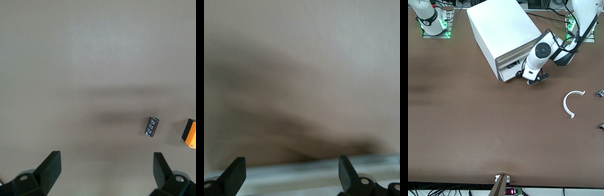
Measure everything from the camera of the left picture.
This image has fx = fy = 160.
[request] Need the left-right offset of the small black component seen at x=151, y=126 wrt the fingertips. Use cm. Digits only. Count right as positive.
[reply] +12.2
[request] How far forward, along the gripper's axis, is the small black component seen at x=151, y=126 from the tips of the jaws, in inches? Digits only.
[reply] 13.8
